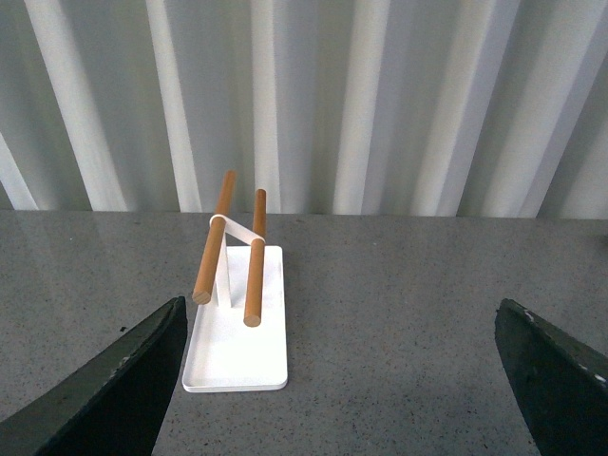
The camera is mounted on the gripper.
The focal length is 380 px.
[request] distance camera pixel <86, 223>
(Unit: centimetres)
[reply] Measured from the camera, pixel <86, 223> is 65.1 centimeters away.
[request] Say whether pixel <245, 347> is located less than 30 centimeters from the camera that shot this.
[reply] no
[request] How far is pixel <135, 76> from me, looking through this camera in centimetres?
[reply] In camera coordinates, pixel <135, 76> has a depth of 59.0 centimeters.
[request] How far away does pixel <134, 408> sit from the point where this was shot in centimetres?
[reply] From where the picture was taken, pixel <134, 408> is about 7.5 centimeters away.
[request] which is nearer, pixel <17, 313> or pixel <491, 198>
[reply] Between pixel <17, 313> and pixel <491, 198>, the one more in the foreground is pixel <17, 313>.
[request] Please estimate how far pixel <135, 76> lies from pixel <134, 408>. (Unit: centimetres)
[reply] The Euclidean distance from pixel <135, 76> to pixel <134, 408> measures 63.1 centimeters.
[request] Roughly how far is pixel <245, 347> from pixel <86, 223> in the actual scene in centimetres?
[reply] Straight-line distance, pixel <245, 347> to pixel <86, 223>: 40.5 centimeters.
